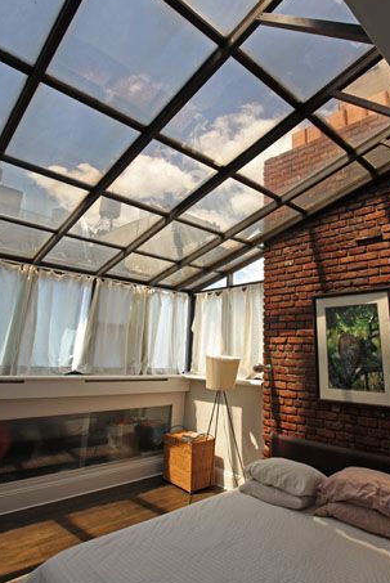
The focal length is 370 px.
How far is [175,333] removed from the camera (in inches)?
217

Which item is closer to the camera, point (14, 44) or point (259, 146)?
point (14, 44)

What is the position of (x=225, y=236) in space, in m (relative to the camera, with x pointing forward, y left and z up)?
(4.11, -0.36, 0.64)

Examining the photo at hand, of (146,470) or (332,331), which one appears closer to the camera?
(332,331)

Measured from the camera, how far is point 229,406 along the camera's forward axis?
4.67 metres

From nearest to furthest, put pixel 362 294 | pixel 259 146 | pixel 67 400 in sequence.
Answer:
pixel 259 146
pixel 362 294
pixel 67 400

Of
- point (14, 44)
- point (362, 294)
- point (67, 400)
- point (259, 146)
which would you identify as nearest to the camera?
point (14, 44)

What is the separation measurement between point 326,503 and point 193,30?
3302mm

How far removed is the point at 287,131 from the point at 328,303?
68.0 inches

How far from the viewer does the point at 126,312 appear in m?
5.03

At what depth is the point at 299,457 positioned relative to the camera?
11.7 feet

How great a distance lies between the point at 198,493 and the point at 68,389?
74.0 inches

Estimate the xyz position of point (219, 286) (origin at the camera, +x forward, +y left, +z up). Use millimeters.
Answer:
(5260, -357, 90)

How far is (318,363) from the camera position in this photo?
11.9ft

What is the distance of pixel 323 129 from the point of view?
9.00 feet

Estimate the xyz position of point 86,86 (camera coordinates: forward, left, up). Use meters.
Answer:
(2.26, 0.69, 1.30)

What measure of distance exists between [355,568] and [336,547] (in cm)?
23

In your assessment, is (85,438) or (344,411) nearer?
(344,411)

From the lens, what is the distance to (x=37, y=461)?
4163 millimetres

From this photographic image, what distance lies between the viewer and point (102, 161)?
2868 mm

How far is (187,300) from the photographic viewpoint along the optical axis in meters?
5.66

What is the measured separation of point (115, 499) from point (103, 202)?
10.3 ft

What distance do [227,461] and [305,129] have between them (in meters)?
3.80
